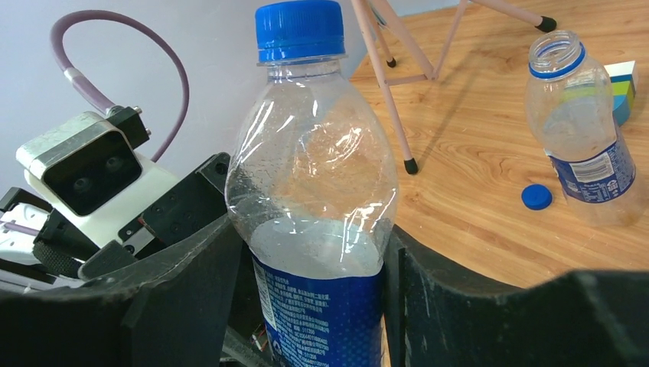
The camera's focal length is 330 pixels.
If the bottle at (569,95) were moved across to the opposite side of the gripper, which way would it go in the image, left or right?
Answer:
left
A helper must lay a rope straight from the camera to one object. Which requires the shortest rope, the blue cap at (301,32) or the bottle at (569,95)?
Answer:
the blue cap
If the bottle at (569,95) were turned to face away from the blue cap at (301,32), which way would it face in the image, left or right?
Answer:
right
